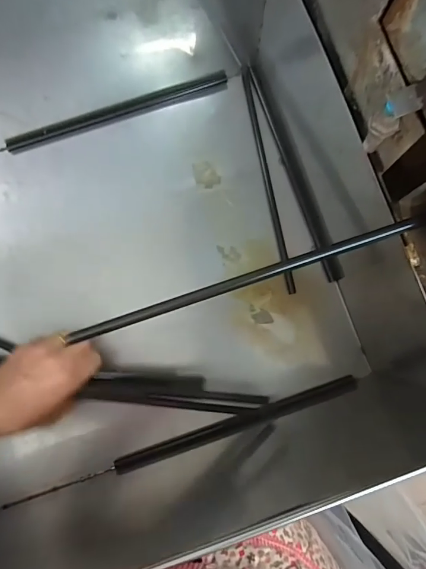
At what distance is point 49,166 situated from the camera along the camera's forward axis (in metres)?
0.484

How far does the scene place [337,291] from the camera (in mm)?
469

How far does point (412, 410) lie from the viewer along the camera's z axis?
1.363 feet

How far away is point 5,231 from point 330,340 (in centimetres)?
40.8

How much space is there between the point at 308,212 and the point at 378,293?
122mm

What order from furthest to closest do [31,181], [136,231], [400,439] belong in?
[136,231] > [31,181] > [400,439]

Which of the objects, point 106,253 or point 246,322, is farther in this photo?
point 106,253

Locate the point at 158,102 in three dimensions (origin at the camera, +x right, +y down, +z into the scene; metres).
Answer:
(-0.070, -0.231, 0.505)

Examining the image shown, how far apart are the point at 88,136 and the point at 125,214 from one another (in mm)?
104

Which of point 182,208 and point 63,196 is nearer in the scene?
point 63,196

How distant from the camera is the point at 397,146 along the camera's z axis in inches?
10.96

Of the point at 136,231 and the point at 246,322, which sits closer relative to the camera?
the point at 246,322

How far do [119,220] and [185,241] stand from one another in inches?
3.65

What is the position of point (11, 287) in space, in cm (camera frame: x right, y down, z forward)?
(-23.7, 0.4, 46.8)

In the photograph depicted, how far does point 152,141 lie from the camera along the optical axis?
0.516m

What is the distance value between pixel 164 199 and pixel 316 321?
0.839ft

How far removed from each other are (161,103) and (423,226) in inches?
14.25

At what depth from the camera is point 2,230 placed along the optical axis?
1.571ft

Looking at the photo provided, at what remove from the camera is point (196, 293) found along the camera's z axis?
0.282m

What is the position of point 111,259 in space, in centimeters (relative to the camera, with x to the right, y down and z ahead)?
(-13.5, -3.3, 52.7)

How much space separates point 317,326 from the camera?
46.5 cm

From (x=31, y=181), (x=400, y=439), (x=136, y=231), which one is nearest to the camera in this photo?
(x=400, y=439)

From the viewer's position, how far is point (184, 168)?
532 mm
